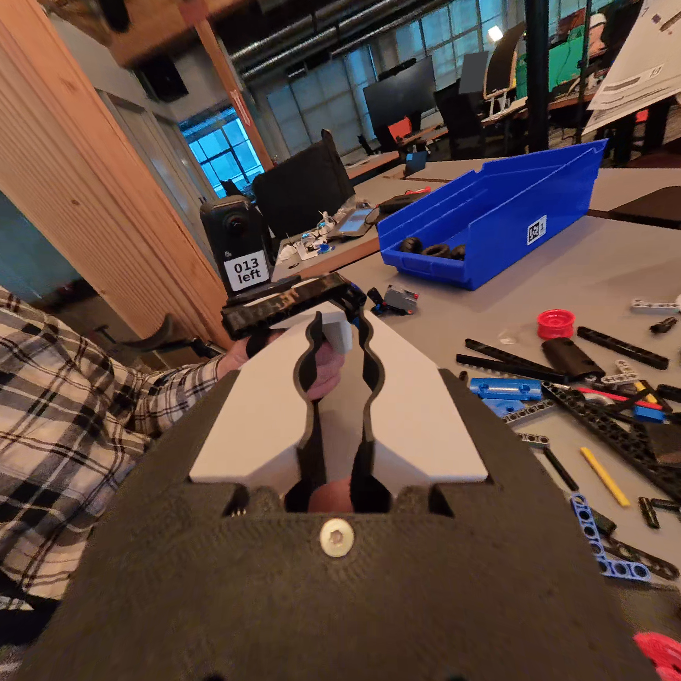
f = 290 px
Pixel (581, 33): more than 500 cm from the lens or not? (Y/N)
N
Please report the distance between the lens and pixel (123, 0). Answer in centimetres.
328.0 cm
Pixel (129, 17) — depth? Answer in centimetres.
337.5 cm
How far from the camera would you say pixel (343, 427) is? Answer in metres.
0.312 m
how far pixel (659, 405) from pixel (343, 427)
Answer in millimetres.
257 mm
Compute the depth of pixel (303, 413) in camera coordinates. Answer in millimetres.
78 mm
